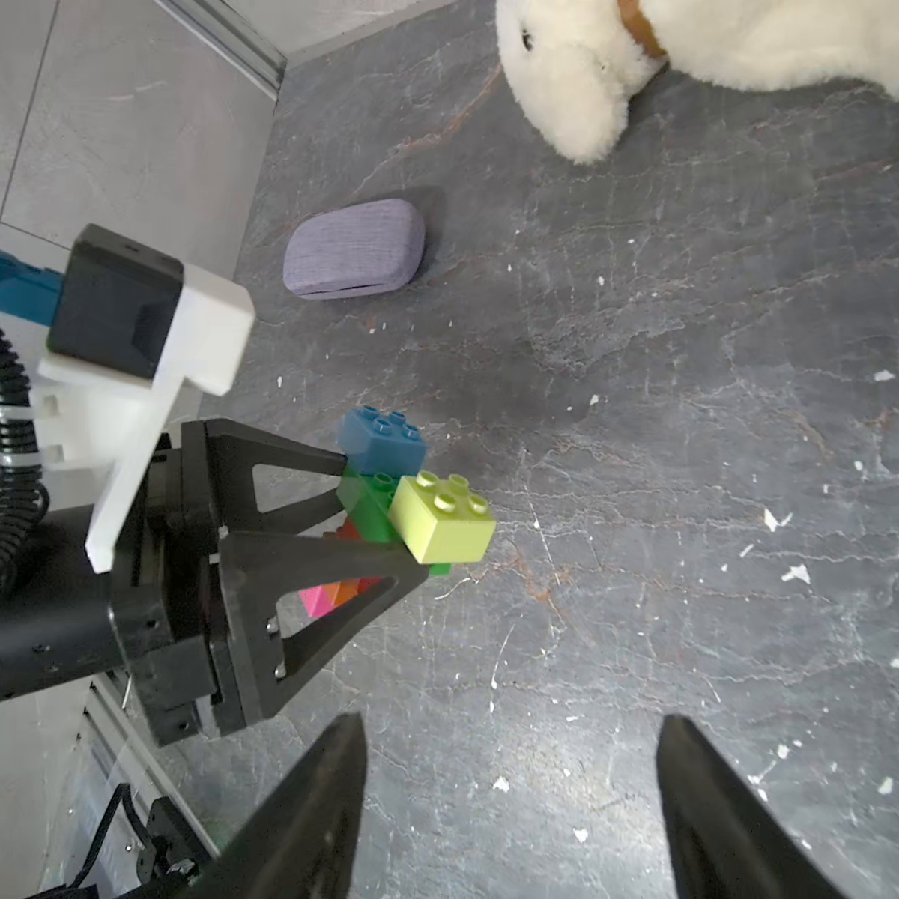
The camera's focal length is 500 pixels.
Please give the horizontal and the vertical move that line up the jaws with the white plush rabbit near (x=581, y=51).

31 mm to the right and 145 mm up, roughly.

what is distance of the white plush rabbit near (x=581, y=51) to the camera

The white plush rabbit near (x=581, y=51) sits about 262 mm away.

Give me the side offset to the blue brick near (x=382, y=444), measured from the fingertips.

Should be 65 mm to the left.

